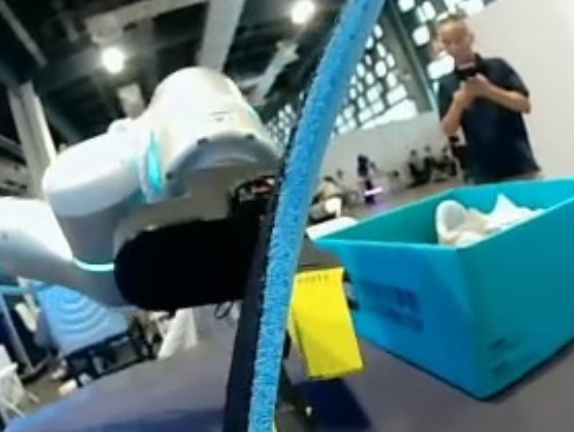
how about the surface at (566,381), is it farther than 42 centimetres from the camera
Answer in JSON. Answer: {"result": false}
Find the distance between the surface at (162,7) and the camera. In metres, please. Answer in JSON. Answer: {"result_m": 5.574}
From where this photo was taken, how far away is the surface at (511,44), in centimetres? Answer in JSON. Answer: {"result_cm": 524.1}
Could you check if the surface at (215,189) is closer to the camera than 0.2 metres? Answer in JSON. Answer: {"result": false}
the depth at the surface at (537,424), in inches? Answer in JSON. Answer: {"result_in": 10.5}
